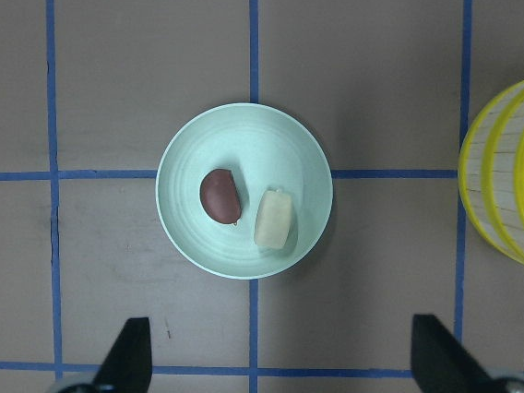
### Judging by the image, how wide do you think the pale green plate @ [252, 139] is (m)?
I'd say 0.200 m.

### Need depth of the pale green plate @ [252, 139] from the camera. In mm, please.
Close to 500 mm.

